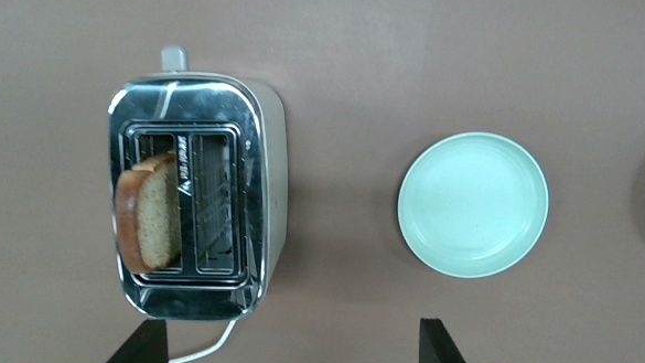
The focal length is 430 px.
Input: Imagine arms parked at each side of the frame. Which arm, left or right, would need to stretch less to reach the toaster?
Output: Left
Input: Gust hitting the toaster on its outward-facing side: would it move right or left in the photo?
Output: Right
